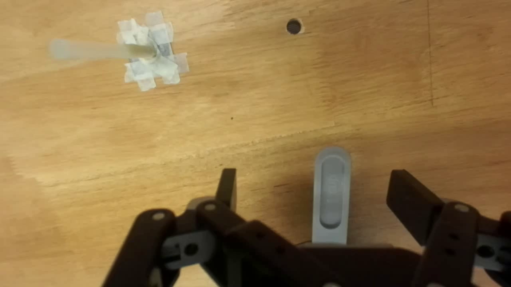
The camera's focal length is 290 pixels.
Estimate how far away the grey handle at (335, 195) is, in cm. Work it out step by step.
Actual size ≈ 1.9 cm
Opposite edges: (313, 194), (350, 196)
Size in pixels = √((350 − 313)² + (196 − 194)²) = 37 px
Depth = focal length × actual size / size in pixels = 290 × 1.9 / 37 = 14.9 cm
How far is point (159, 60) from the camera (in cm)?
20.5
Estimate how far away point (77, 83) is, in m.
0.22
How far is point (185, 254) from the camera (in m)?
0.11
